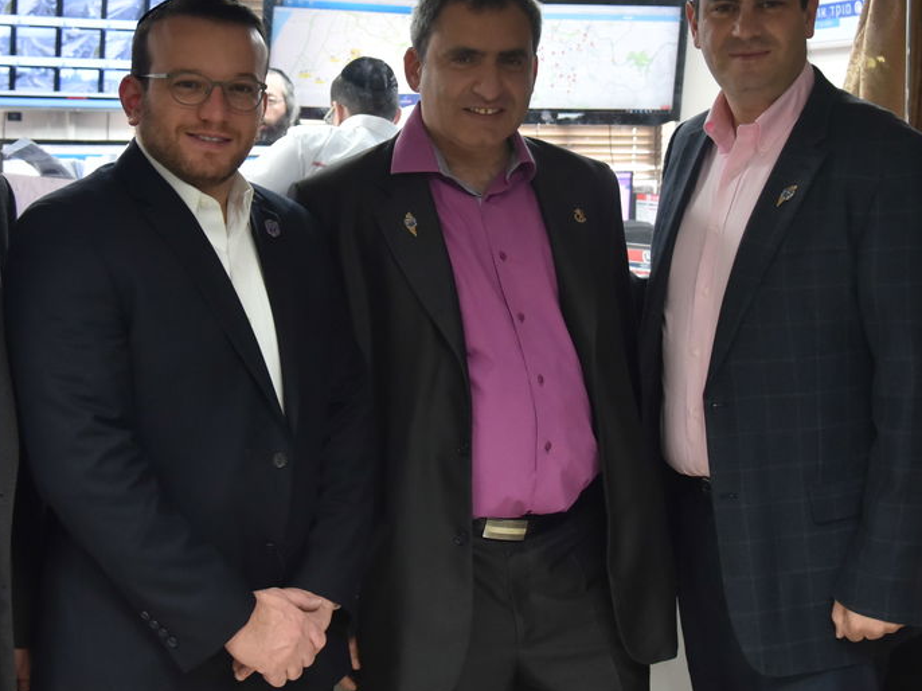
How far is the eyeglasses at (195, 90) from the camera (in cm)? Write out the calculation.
Endpoints: (139, 78), (267, 93)
Actual span: about 16.3 cm
Apparent span = sqrt((267 - 139)^2 + (93 - 78)^2) = 129 px
Focal length: about 1570 px
Depth = focal length * actual span / apparent span = 1570 * 16.3 / 129 = 198.4 cm
